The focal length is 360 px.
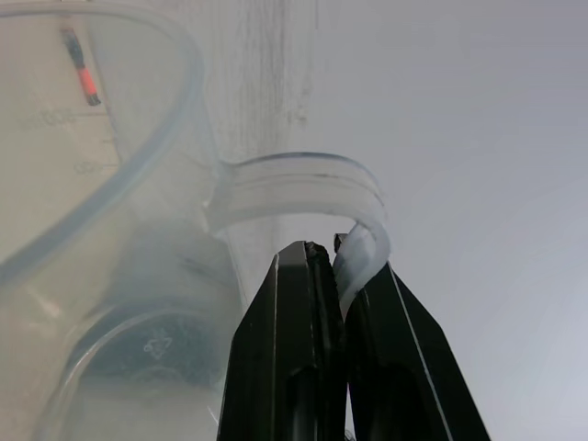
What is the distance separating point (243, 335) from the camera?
63 mm

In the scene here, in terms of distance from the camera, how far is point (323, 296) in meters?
0.068

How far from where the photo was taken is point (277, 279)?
70 mm

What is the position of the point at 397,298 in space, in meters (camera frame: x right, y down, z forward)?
(0.019, 0.015, 0.067)

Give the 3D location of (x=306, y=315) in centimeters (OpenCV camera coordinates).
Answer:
(0.2, 1.7, 6.2)

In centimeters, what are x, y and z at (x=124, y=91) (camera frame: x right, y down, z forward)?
(-8.0, -6.0, 16.8)

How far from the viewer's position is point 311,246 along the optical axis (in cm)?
8.0

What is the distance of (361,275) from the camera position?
0.070m

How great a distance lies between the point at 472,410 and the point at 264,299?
0.039m

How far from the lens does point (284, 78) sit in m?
0.456

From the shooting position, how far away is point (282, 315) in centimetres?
6.2

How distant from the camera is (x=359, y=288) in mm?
69

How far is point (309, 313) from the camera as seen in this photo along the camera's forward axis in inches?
2.45
